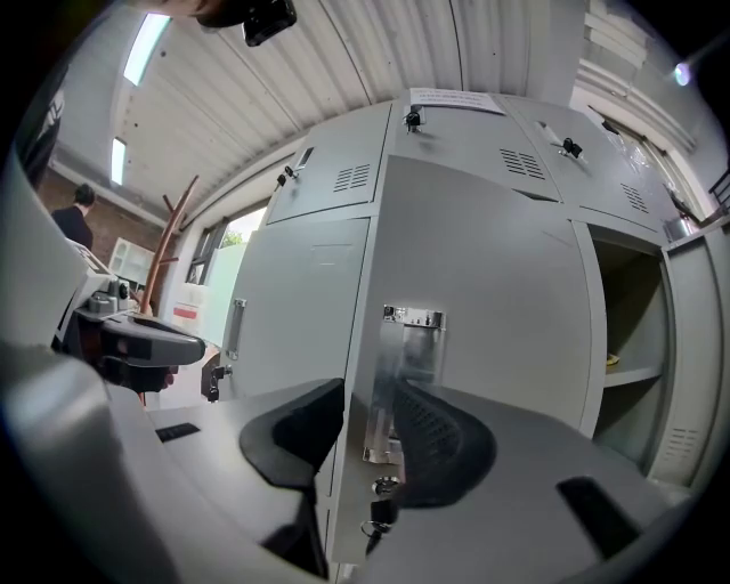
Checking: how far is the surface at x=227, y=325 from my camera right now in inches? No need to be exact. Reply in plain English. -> About 11 in.
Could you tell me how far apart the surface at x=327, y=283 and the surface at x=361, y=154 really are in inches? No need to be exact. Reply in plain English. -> That's roughly 11 in.
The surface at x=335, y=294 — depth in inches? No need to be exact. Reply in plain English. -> Estimated at 9 in.
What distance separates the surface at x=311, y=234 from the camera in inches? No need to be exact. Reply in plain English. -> I'd estimate 11 in.
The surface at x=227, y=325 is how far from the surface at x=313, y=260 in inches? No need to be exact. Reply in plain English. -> That's roughly 8 in.
